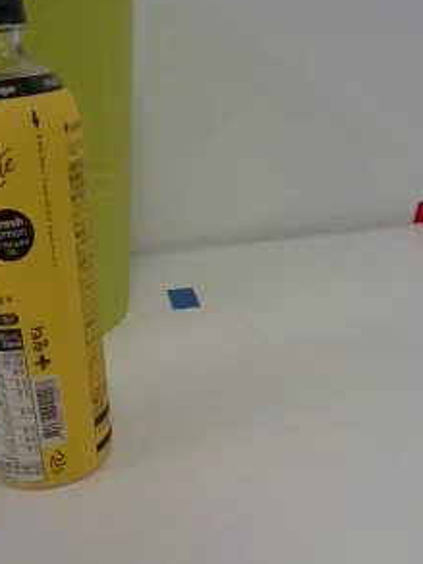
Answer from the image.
Checking: how far is the spot at column 294, row 354 from my camera right now?
A. 44.7 cm
B. 27.4 cm
-> A
Depth to the spot at column 87, row 221, please.
A. 30.6 cm
B. 59.4 cm
-> A
How far apart, point to point, are the spot at column 267, row 138 and the spot at column 294, row 354?
A. 103.5 cm
B. 22.8 cm
C. 220.3 cm
D. 48.6 cm
-> B
In this picture, how far from the camera is the spot at column 43, row 313?
A. 20.2 cm
B. 29.3 cm
-> B
